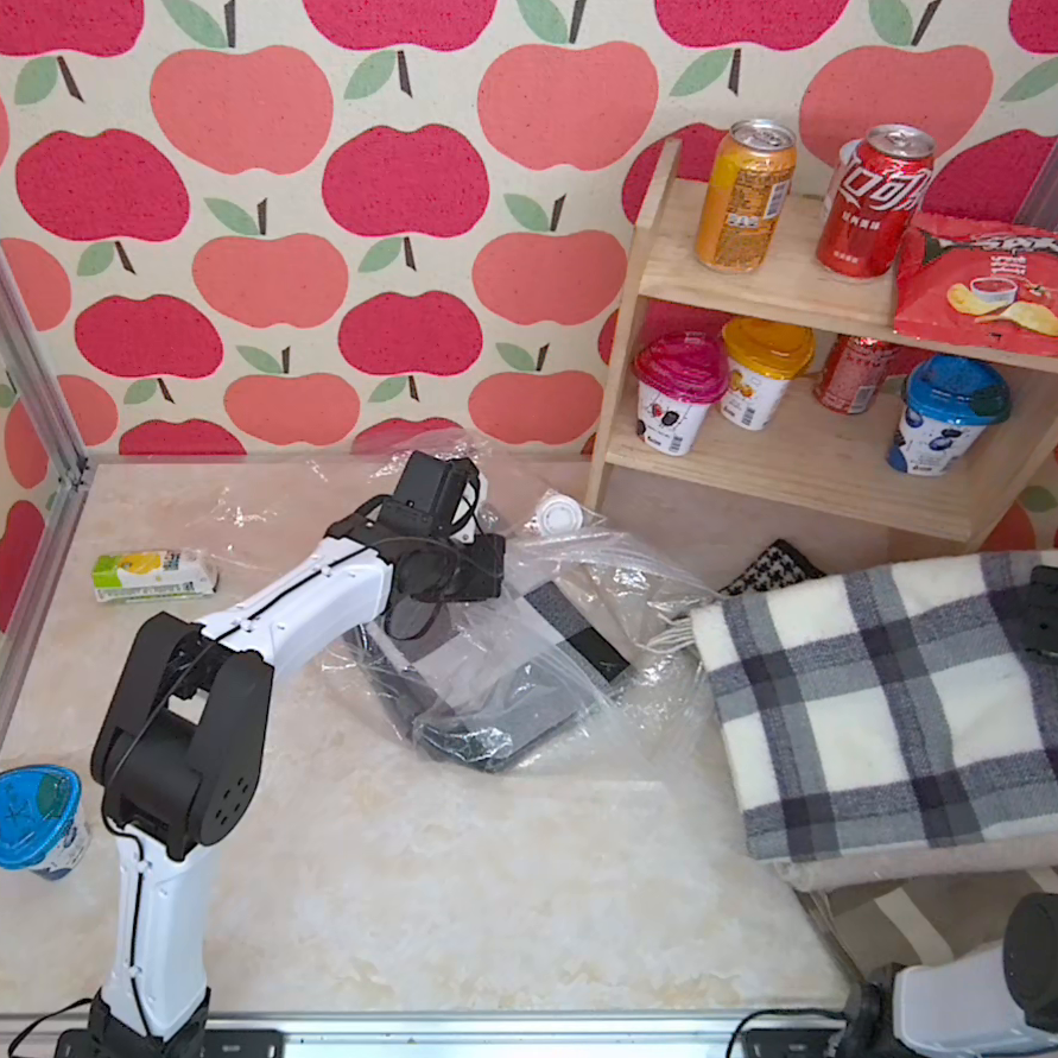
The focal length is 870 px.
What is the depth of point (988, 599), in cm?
72.2
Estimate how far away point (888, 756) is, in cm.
78.6
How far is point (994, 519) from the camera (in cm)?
84.8
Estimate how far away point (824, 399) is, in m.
0.973
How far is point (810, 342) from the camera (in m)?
0.897
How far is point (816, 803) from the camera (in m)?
0.811
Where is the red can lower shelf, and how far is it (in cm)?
(850, 374), 93.0 cm
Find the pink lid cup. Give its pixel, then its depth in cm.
(677, 374), 86.8 cm
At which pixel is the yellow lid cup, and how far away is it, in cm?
(762, 356), 89.5 cm
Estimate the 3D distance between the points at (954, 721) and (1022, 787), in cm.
6.9
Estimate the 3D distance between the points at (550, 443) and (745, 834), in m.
0.620
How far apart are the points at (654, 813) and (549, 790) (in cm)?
11.2
